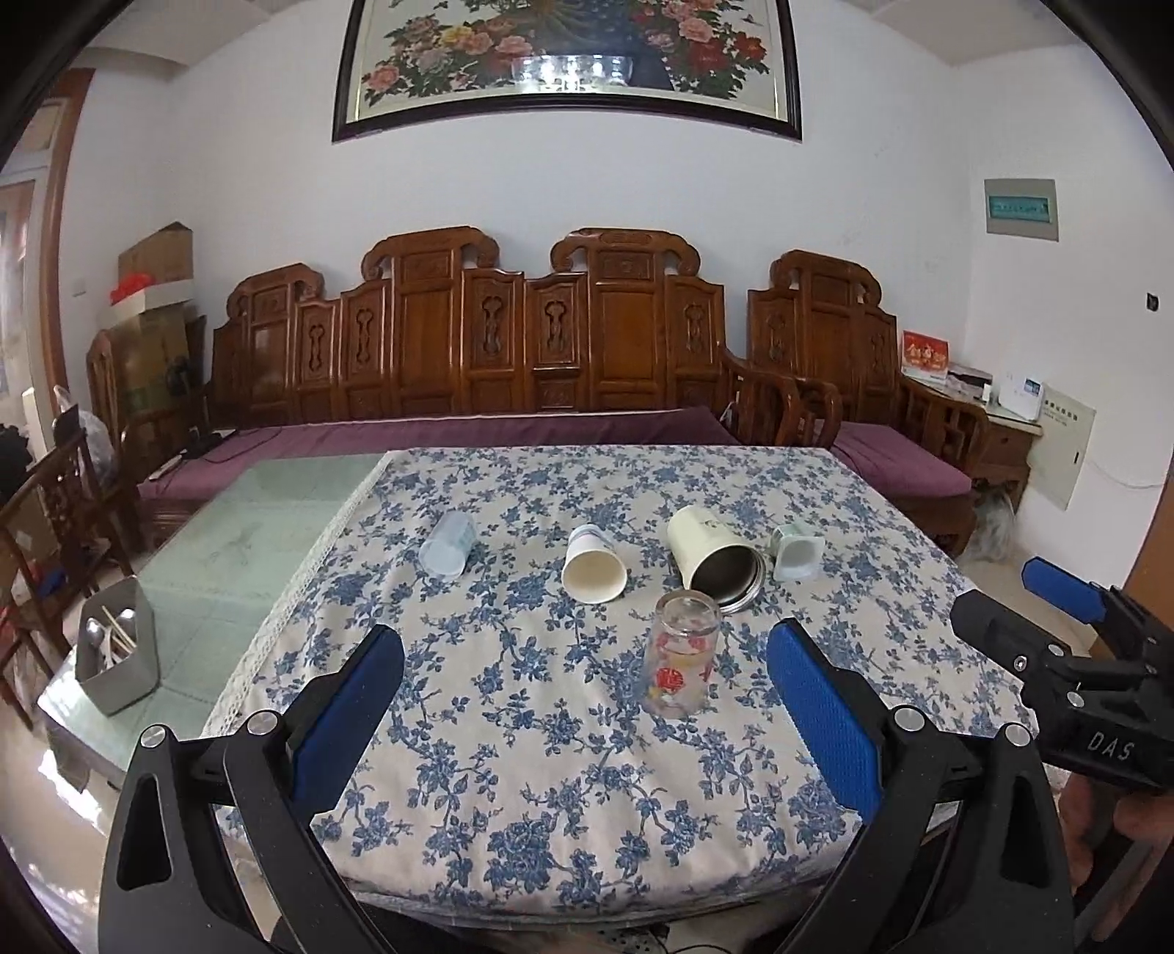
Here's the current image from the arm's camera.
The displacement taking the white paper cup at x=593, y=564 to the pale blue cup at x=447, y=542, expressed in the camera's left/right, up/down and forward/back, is 6.8 in to the left, 0.8 in up and 1.1 in forward.
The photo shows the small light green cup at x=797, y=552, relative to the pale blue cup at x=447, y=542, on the right.
